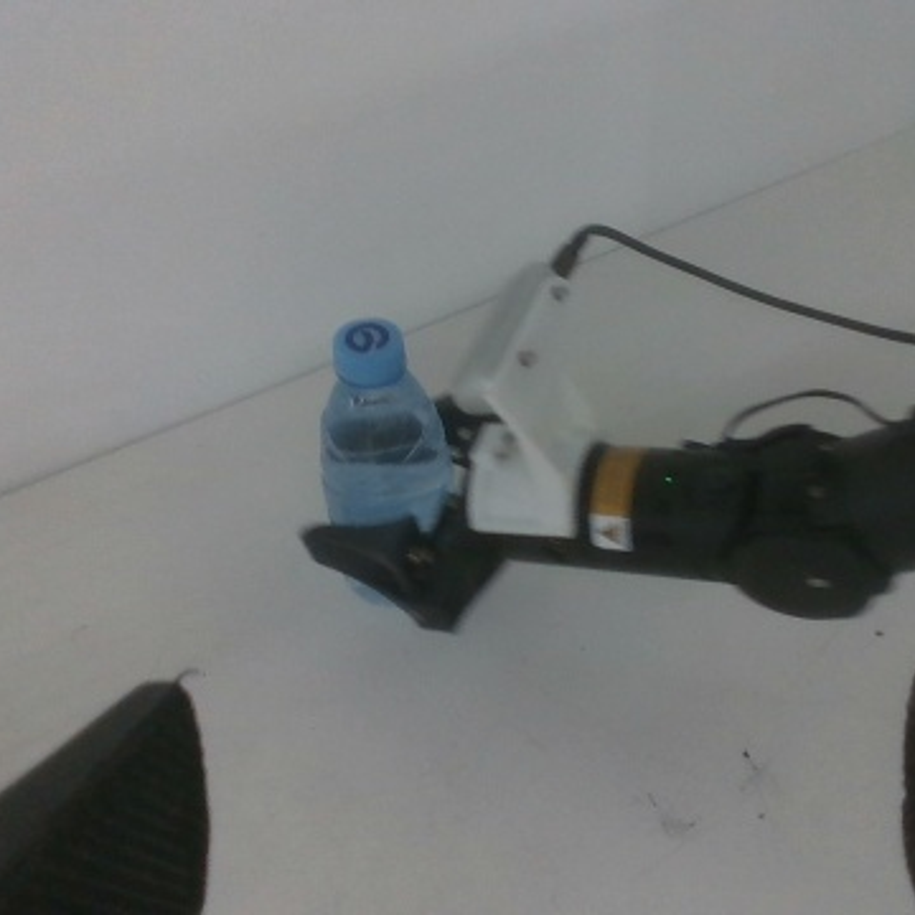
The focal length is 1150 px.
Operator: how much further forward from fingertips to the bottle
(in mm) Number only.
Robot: 369
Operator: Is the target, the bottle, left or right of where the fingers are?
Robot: left
